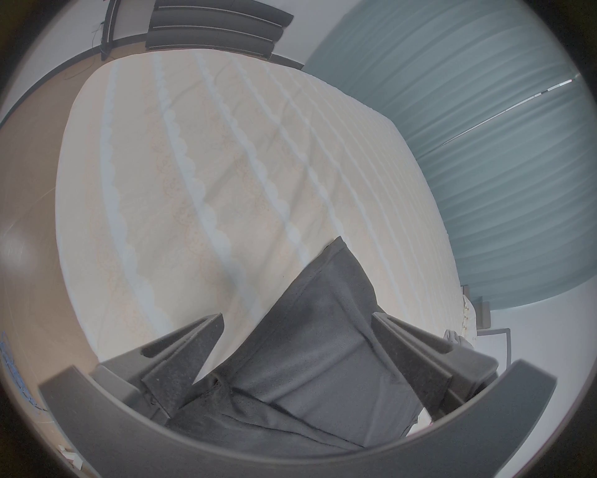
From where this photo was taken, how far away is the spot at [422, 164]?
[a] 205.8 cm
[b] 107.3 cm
b
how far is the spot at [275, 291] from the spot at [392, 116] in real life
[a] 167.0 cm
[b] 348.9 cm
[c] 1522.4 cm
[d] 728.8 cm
a
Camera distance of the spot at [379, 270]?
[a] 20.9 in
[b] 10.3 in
b
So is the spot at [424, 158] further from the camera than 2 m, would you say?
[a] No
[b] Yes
a
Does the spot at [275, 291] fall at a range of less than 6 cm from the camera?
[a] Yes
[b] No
b
